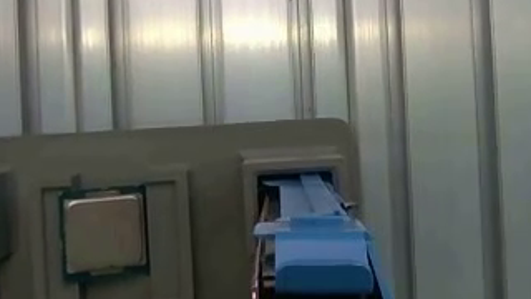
Quick check: width of the square silver processor chip, in centimetres? Answer: My estimate is 3.2 cm.
Quick one: depth of the square silver processor chip, in centimetres? Answer: It's roughly 27.0 cm from the lens.
